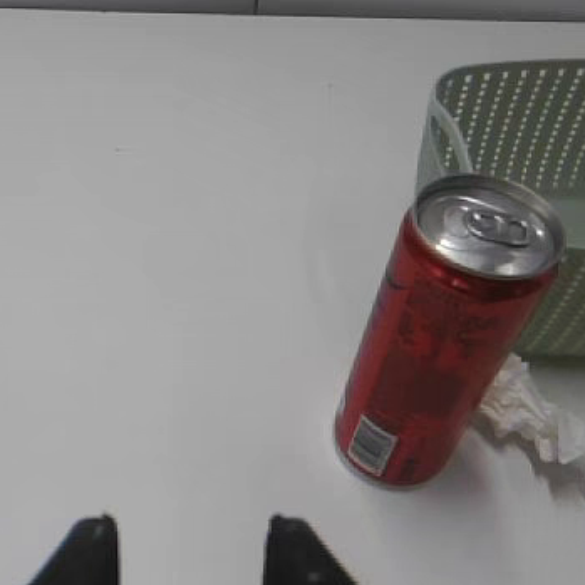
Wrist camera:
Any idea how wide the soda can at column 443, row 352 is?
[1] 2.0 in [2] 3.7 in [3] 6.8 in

[1]

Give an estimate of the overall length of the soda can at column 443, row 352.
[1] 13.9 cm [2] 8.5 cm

[1]

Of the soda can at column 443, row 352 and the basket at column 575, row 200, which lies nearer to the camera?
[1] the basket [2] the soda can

[2]

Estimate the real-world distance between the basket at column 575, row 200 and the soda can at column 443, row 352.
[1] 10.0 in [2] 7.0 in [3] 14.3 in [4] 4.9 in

[1]

